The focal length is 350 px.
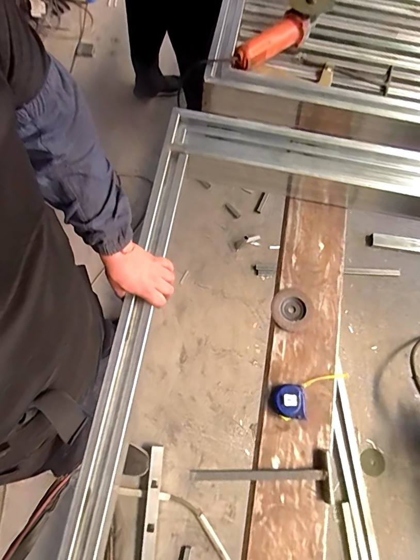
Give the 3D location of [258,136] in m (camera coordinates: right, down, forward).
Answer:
(0.112, -0.331, 0.810)

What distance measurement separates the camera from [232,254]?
151.8cm

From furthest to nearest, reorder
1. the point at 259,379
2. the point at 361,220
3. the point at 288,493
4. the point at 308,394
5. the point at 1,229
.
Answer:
the point at 361,220 → the point at 259,379 → the point at 308,394 → the point at 288,493 → the point at 1,229

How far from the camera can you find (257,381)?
136.9cm

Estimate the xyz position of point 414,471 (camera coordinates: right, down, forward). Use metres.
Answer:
(0.756, 0.710, 1.302)

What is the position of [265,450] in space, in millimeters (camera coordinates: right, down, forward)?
(111, 343, 704)

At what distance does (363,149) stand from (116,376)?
0.73 meters

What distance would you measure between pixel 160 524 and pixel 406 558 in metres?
0.87

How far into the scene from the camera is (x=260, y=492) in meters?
0.68

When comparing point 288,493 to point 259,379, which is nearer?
point 288,493

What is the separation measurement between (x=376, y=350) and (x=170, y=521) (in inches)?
39.29

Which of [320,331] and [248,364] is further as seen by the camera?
[248,364]

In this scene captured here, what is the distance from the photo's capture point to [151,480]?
121.9cm

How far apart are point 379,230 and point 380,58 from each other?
781 millimetres

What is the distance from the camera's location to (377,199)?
2.694 ft

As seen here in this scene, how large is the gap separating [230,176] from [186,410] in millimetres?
908

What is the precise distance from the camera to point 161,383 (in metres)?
1.36

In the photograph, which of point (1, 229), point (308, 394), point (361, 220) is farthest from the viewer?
point (361, 220)

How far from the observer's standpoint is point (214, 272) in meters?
1.51

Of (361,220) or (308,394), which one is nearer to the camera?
(308,394)

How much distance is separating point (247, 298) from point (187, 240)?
366 mm

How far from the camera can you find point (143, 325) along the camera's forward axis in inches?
26.68

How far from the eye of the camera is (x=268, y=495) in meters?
0.68
